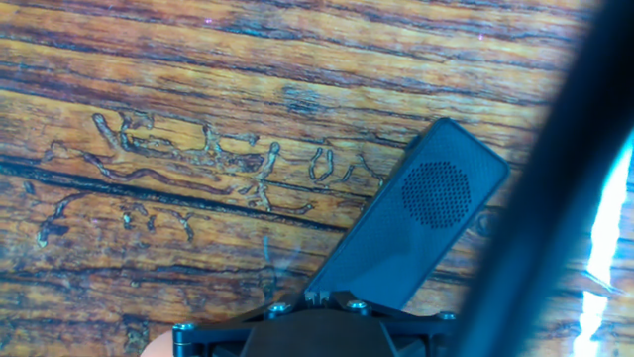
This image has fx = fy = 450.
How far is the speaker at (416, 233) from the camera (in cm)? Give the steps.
Actual size ≈ 5.8 cm
Edges: (373, 200), (443, 255)
Size in the image = √((443 − 373)² + (255 − 200)²) = 89 px
Depth = focal length × actual size / size in the image = 450 × 5.8 / 89 = 29.3 cm
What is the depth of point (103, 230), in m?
0.334
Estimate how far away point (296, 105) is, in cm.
33.2
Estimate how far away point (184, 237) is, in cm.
33.8
